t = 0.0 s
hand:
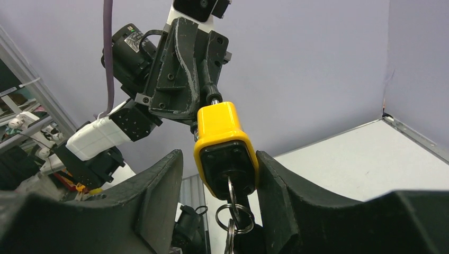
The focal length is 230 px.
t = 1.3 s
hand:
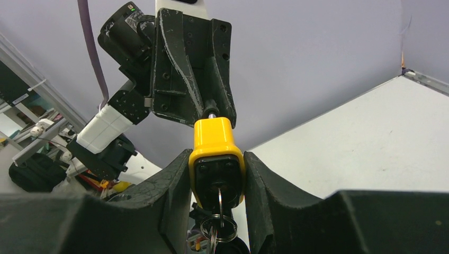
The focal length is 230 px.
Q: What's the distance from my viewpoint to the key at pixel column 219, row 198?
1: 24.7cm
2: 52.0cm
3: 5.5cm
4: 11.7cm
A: 4
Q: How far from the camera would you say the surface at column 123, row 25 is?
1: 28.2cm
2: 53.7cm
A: 1
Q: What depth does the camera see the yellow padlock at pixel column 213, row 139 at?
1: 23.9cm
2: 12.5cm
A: 2
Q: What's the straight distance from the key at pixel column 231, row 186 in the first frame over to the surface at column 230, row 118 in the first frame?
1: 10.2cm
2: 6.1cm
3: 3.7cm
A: 3
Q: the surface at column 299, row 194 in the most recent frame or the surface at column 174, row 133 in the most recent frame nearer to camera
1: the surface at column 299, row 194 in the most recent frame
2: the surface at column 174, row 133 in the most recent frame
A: 1
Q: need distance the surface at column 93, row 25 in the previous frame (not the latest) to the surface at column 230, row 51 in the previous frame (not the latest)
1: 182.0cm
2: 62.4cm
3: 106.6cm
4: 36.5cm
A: 4
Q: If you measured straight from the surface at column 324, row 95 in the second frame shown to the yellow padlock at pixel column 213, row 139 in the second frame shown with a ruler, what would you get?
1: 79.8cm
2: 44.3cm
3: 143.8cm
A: 1
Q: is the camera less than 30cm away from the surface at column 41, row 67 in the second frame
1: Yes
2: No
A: 2
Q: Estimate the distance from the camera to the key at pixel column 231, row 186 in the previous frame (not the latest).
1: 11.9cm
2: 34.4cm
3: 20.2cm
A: 1
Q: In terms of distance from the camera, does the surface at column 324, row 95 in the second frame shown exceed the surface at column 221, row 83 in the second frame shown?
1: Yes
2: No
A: 1
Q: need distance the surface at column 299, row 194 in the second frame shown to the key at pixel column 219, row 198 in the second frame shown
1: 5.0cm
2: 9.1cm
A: 1
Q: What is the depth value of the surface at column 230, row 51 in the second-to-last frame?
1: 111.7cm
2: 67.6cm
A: 2
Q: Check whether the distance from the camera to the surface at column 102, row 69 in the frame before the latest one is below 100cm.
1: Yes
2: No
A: 1
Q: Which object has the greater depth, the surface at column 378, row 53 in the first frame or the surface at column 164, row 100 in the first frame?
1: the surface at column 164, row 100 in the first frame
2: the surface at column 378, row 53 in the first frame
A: 2
